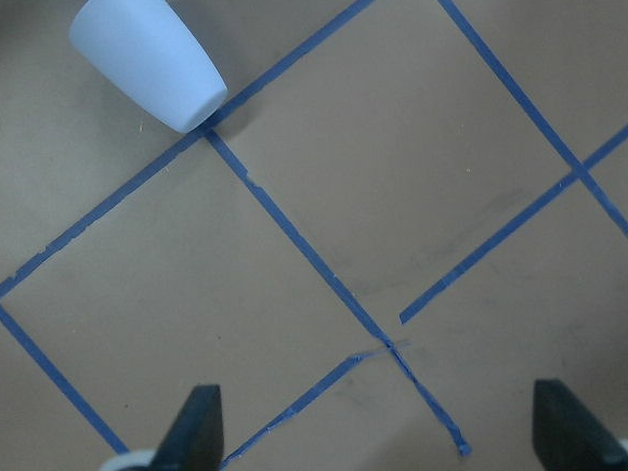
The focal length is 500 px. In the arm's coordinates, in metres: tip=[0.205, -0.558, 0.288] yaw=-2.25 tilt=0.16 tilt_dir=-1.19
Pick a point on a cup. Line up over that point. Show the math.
Cup: at (129, 33)
Where the gripper would land: (329, 288)
Error right in the image ≈ -0.147 m
Error up in the image ≈ 0.200 m
Image right, in the arm's axes = (cos(yaw), sin(yaw)) = (cos(-2.25), sin(-2.25)) = (-0.628, -0.778)
Image up, in the arm's axes = (-sin(yaw), cos(yaw)) = (0.778, -0.628)
Move = error right × image right + error up × image up = -0.147 × (-0.628, -0.778) + 0.200 × (0.778, -0.628) = (0.248, -0.011) m
Goal = tip + move = (0.205, -0.558) + (0.248, -0.011) = (0.453, -0.569) m
Length of the move = √(0.248² + (-0.011)²) = 0.248 m
Already lined up (within 0.02 m)? 0.248 ≥ 0.02, so no
